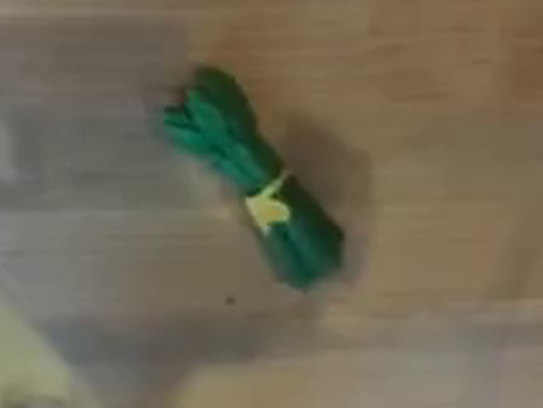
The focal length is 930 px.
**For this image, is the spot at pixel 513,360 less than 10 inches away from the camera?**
Nope

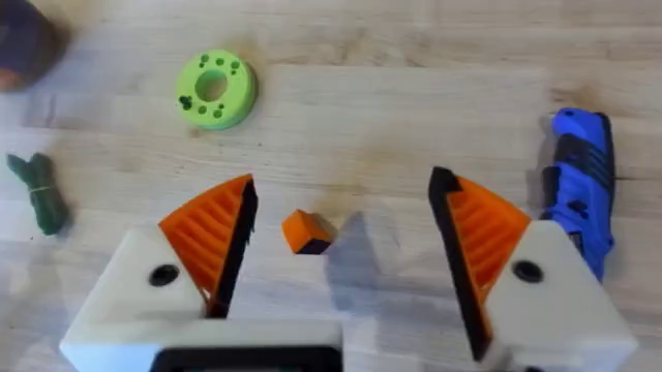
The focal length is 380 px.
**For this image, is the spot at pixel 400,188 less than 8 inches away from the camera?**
Nope

